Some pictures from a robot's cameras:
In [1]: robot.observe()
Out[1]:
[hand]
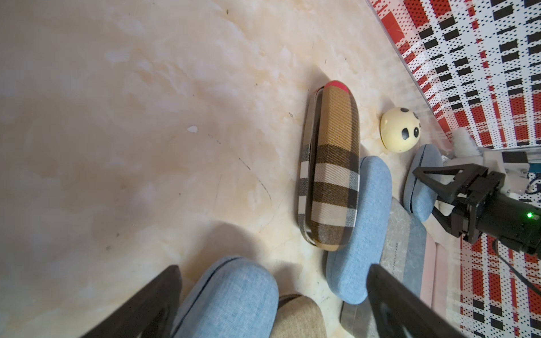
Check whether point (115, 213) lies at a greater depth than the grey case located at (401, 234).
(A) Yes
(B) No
B
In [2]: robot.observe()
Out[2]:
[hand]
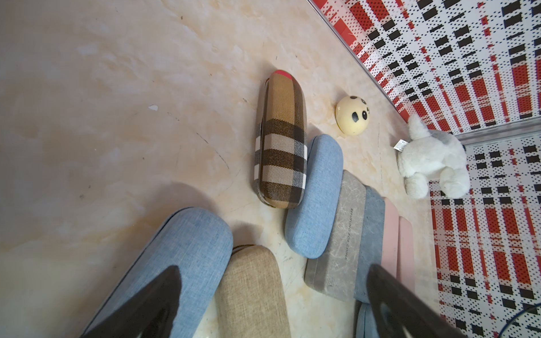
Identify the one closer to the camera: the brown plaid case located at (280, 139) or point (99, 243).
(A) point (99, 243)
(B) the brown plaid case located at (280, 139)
A
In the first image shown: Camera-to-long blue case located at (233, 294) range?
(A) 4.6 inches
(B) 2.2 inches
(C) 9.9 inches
A
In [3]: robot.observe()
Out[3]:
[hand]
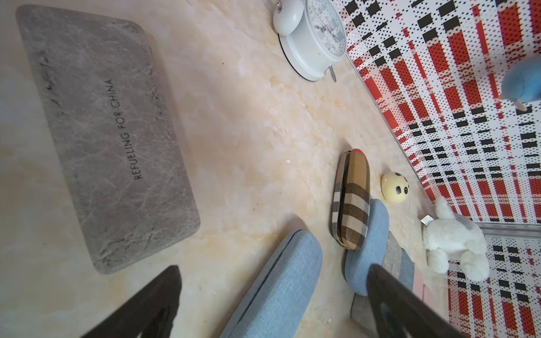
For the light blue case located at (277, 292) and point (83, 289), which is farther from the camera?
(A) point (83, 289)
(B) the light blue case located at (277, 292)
B
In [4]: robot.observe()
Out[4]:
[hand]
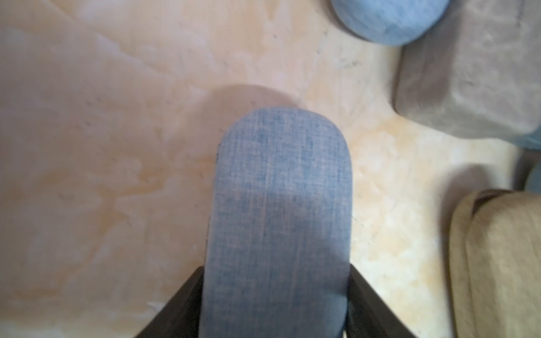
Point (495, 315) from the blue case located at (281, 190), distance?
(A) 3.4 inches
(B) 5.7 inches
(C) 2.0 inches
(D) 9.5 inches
B
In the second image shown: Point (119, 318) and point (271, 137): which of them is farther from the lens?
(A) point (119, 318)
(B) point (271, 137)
B
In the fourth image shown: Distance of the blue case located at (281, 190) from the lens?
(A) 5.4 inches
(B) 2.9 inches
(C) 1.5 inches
B
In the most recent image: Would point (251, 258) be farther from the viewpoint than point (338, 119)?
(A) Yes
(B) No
B
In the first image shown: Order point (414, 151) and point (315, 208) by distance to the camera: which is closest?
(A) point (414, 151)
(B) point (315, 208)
B
